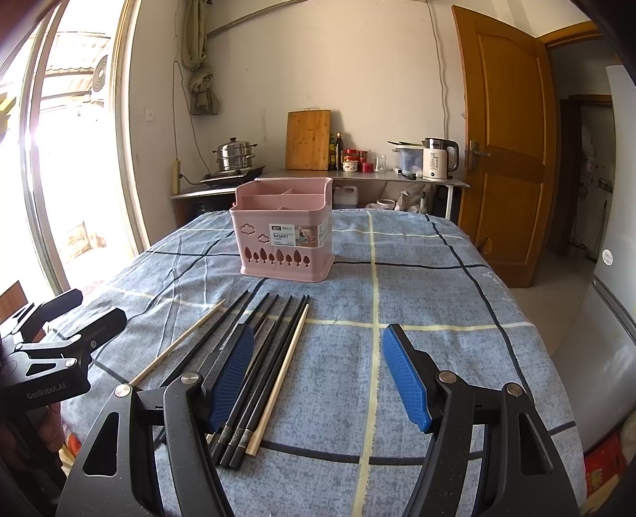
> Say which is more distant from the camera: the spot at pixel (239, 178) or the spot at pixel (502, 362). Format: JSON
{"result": "spot at pixel (239, 178)"}
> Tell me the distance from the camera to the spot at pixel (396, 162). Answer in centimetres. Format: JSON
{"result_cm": 155}
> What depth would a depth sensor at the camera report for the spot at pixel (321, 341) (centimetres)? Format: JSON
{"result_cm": 25}
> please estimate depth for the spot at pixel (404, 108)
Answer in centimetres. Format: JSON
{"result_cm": 138}
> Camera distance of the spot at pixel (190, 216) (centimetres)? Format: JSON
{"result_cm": 160}
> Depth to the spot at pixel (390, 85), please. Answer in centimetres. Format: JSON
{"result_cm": 133}
